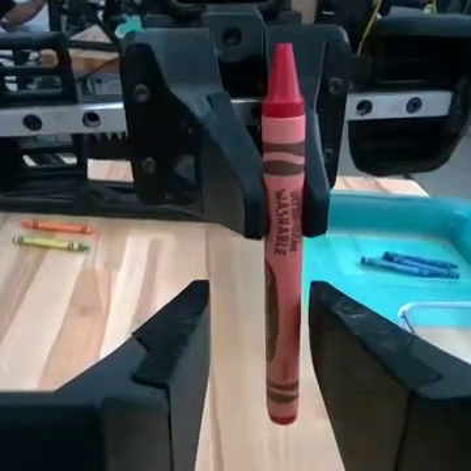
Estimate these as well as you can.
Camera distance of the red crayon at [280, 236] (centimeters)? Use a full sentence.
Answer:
The range from the camera to the red crayon at [280, 236] is 9 centimeters.
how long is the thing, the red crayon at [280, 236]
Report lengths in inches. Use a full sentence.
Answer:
Tip to tip, the red crayon at [280, 236] measures about 4 inches.
